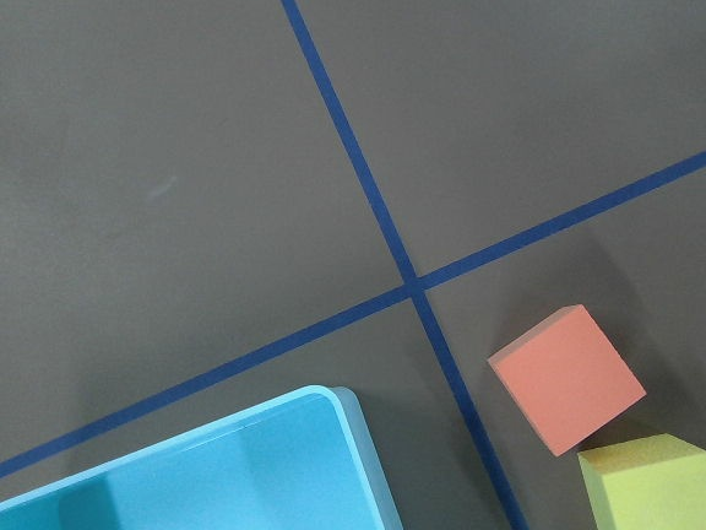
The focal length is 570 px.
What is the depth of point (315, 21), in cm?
43.3
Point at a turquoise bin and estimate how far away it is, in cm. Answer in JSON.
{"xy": [289, 463], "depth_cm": 38.7}
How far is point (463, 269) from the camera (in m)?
0.398
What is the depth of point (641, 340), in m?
0.383
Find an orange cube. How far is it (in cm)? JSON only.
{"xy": [561, 371], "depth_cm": 32.7}
